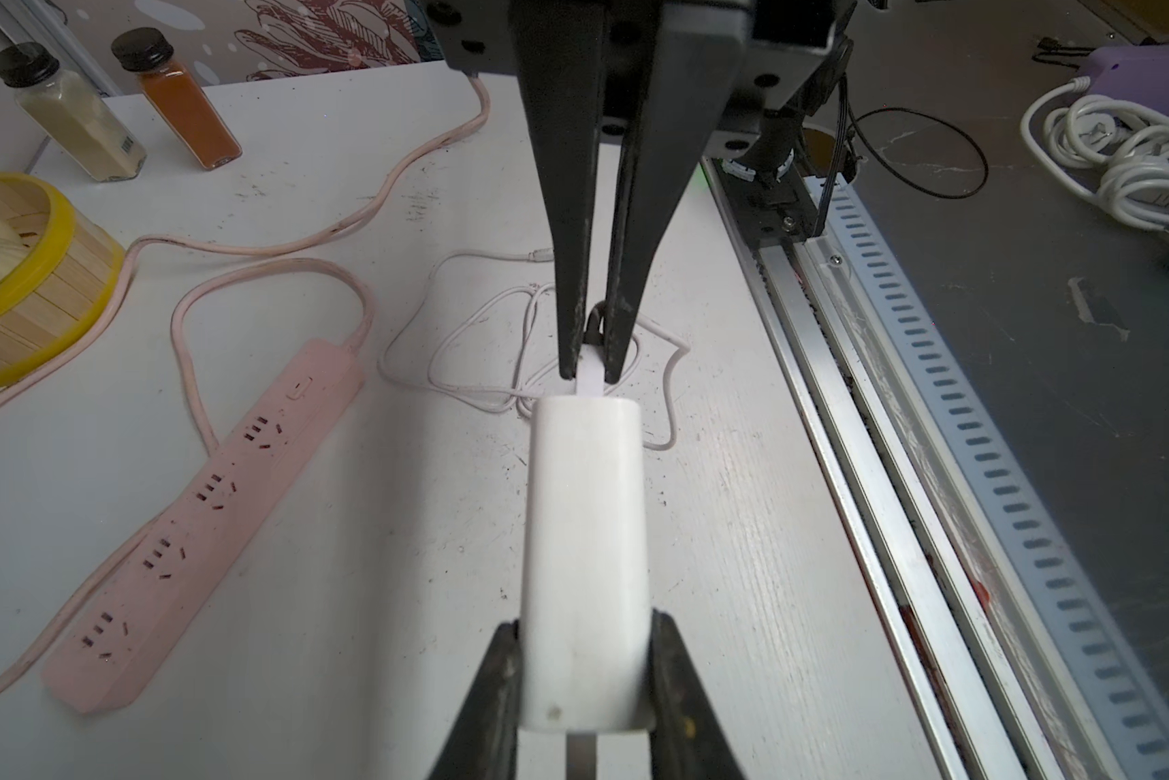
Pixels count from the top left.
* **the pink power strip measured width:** 5.0 cm
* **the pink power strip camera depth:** 25.3 cm
